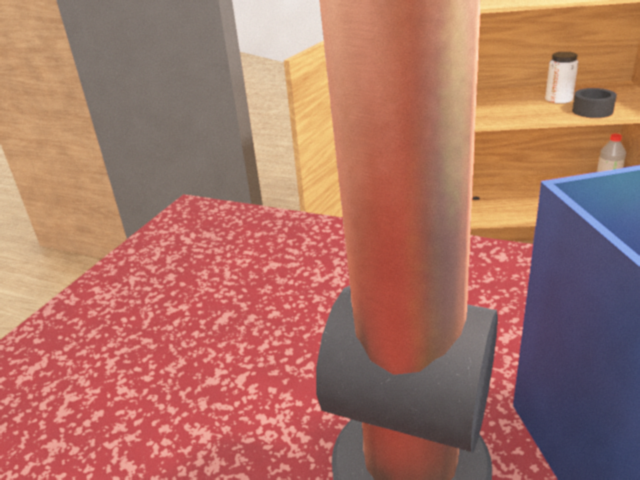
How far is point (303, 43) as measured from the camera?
4.273 m

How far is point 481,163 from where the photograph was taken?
195.3 cm

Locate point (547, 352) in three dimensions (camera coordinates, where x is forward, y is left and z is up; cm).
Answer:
(44.3, -16.9, -8.3)

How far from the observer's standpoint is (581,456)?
417 mm

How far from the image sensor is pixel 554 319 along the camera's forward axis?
424 millimetres

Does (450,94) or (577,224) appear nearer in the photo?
(450,94)

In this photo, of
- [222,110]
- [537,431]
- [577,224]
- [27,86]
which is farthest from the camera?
[27,86]

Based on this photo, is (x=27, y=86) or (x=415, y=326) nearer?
(x=415, y=326)

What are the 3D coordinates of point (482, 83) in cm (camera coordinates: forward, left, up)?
(181.4, -49.4, 47.5)

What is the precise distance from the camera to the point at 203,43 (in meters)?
1.491

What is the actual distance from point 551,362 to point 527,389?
5.9cm

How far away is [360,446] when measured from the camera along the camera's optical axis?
460mm

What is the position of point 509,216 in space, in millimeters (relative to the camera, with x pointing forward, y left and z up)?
(1752, -556, 69)

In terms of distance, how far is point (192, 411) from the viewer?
0.551 meters

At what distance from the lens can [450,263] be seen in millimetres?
314

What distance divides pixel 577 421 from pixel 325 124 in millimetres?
1014

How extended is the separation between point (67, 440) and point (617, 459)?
0.443 meters

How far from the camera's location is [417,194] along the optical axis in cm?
28.1

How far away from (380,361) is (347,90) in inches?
6.72

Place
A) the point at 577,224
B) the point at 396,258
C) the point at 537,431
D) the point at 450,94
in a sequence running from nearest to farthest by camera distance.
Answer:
the point at 450,94
the point at 396,258
the point at 577,224
the point at 537,431

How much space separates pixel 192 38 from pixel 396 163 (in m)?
1.358

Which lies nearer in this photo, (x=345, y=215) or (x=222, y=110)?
(x=345, y=215)

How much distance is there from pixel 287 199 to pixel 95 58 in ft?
3.693
